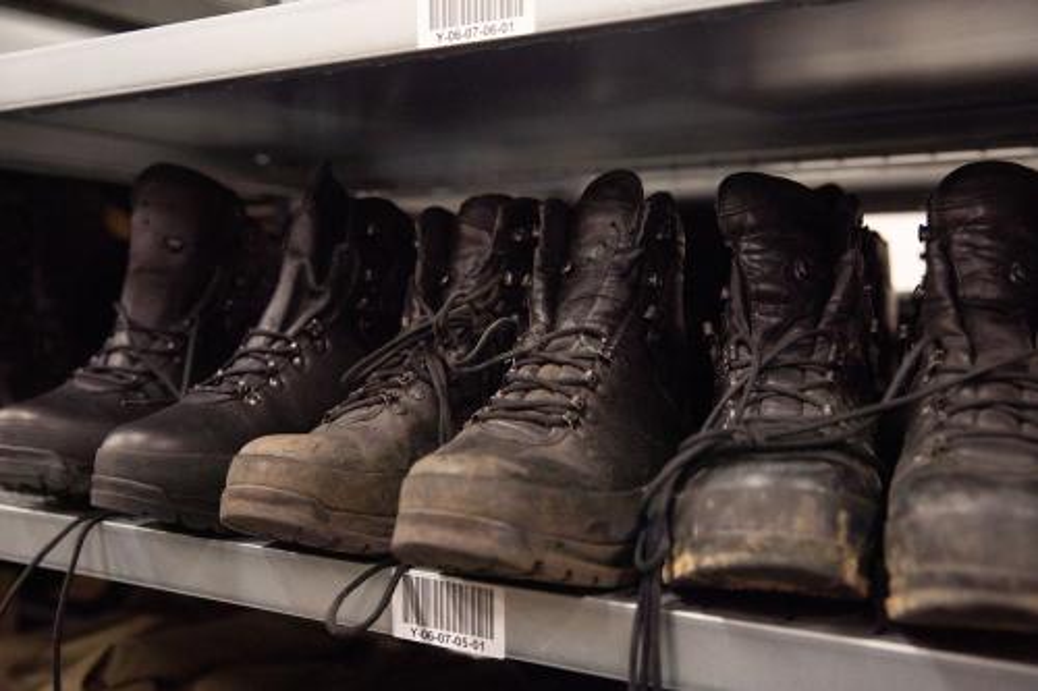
What's the distance to the muddy boot near (789, 384) from the camera position? No need to be exact.
=> 0.91 m
What's the distance to the boot tongue near (310, 254) from the camera position? No need to be exact.
=> 1.12 m
What's the distance to the rubber sole near (517, 532) from the camera position? No need to be exact.
=> 0.86 m
